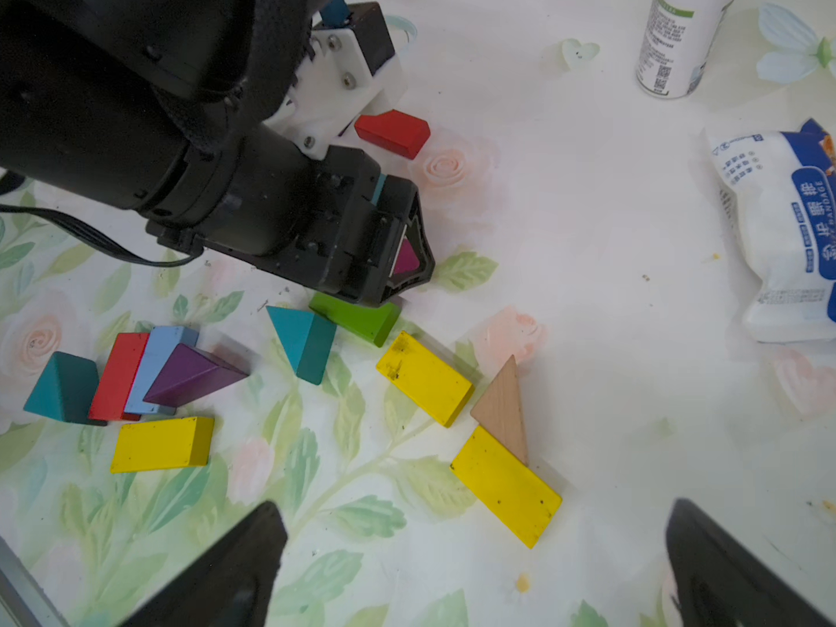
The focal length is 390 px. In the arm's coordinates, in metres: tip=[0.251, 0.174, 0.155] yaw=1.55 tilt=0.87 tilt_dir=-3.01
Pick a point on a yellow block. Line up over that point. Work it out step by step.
Yellow block: pixel (504, 486)
Going straight down, the gripper lands at: (515, 490)
Gap right in the image ≈ -0.006 m
Gap up in the image ≈ 0.002 m
Image right, in the arm's axes = (cos(yaw), sin(yaw)) = (cos(1.55), sin(1.55)) = (0.021, 1.000)
Image up, in the arm's axes = (-sin(yaw), cos(yaw)) = (-1.000, 0.021)
Move = gap right × image right + gap up × image up = -0.006 × (0.021, 1.000) + 0.002 × (-1.000, 0.021) = (-0.002, -0.006) m
Target = tip + move = (0.251, 0.174) + (-0.002, -0.006) = (0.249, 0.168) m
Distance to move = √((-0.002)² + (-0.006)²) = 0.006 m
Lined up already (within 0.02 m)? 0.006 < 0.02, so yes
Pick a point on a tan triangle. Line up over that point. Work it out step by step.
Tan triangle: pixel (502, 407)
Going straight down, the gripper lands at: (515, 490)
Gap right in the image ≈ -0.005 m
Gap up in the image ≈ 0.040 m
Image right, in the arm's axes = (cos(yaw), sin(yaw)) = (cos(1.55), sin(1.55)) = (0.021, 1.000)
Image up, in the arm's axes = (-sin(yaw), cos(yaw)) = (-1.000, 0.021)
Move = gap right × image right + gap up × image up = -0.005 × (0.021, 1.000) + 0.040 × (-1.000, 0.021) = (-0.040, -0.004) m
Target = tip + move = (0.251, 0.174) + (-0.040, -0.004) = (0.211, 0.170) m
Distance to move = √((-0.040)² + (-0.004)²) = 0.040 m
Lined up already (within 0.02 m)? 0.040 ≥ 0.02, so no
